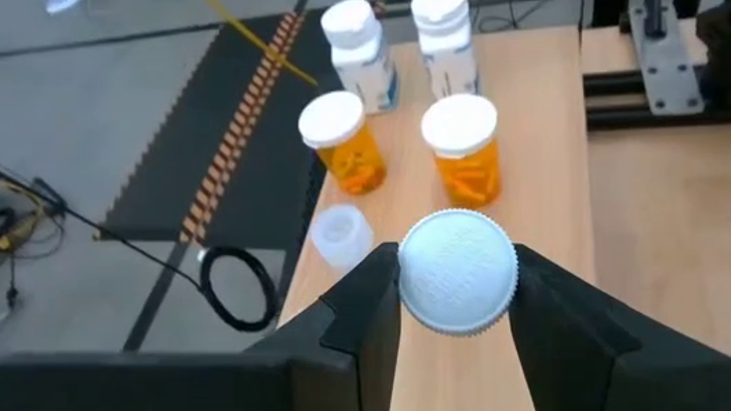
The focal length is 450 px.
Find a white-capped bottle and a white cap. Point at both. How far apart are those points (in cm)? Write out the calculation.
White-capped bottle: pixel (351, 26), depth ≈ 32.3 cm
White cap: pixel (458, 123), depth ≈ 25.9 cm
Gap across the image ≈ 10.7 cm
Depth gap = 32.3 − 25.9 = 6.4 cm
Total distance = √(gap across the image² + depth gap²) = √(10.7² + 6.4²) = 12.5 cm
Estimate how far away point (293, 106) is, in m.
1.977
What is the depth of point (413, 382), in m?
0.243
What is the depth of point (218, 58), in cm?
239.1
